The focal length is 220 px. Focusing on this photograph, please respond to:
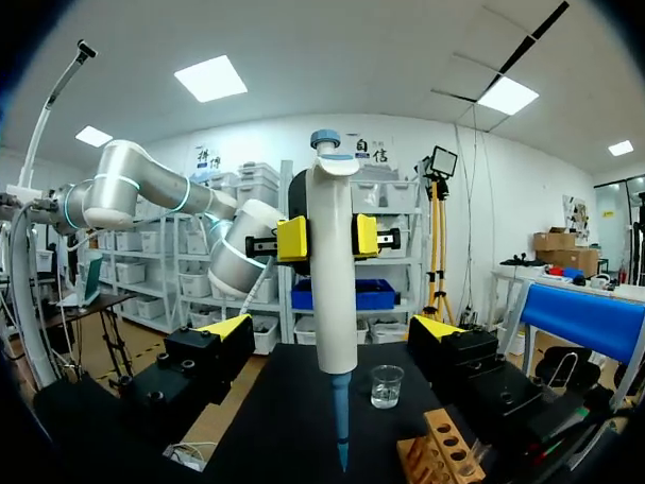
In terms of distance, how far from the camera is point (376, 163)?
7.642ft

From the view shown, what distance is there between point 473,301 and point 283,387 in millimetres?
2689

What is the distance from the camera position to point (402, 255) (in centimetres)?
175.2

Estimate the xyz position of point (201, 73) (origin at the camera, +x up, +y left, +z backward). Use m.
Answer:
(1.520, 1.130, -1.383)

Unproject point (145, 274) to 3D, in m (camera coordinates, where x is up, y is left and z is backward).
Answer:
(-0.464, 2.532, -2.428)

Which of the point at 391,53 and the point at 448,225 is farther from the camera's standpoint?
the point at 448,225

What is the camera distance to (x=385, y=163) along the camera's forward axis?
2324mm

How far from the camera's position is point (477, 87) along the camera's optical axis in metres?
1.440

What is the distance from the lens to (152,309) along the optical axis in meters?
2.086

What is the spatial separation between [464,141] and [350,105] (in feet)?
5.098

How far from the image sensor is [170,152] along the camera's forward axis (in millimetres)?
2500

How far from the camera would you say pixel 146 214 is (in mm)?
2143

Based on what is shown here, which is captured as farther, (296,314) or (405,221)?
(296,314)

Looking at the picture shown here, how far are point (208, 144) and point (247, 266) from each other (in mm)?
2827

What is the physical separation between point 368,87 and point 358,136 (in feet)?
2.033

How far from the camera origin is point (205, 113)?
212.1cm

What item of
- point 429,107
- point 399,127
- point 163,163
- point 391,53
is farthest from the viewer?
point 163,163

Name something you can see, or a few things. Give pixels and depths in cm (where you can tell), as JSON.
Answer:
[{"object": "glass beaker", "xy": [387, 385]}, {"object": "pipette", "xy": [336, 279], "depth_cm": 11.6}]
